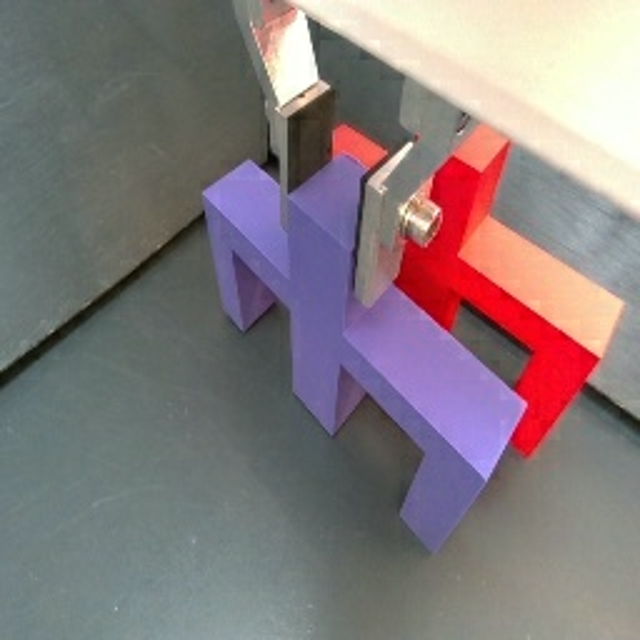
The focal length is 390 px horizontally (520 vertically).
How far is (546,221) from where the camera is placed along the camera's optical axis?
0.23 m

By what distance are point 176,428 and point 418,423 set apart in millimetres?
127

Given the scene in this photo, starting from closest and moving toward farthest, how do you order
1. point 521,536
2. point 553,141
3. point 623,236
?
point 553,141 < point 521,536 < point 623,236

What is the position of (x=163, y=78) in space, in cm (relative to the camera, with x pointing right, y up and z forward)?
(-10.3, 12.7, 26.8)

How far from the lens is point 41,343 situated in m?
0.23

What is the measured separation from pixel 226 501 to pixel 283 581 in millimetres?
40

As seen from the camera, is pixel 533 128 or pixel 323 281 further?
pixel 323 281

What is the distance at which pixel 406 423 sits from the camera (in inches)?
6.28

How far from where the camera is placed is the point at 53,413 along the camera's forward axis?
0.21m

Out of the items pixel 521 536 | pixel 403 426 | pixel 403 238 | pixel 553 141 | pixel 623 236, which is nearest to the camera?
pixel 553 141

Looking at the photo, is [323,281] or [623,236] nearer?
[323,281]

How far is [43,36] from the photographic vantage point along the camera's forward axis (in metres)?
0.23

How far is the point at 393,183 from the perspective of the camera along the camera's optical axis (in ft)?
0.38

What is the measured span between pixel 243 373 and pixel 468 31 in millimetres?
182

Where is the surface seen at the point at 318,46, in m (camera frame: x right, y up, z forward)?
(0.005, 0.159, 0.298)

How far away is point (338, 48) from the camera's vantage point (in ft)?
0.94

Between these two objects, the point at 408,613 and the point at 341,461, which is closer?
the point at 408,613

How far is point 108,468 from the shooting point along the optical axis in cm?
19.7

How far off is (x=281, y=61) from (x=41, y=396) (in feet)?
0.63

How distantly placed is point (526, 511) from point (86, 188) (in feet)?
0.92

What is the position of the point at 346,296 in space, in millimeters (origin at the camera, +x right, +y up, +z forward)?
(13, 8, 151)

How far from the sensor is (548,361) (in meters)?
0.17

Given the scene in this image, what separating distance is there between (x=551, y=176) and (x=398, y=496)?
0.17m
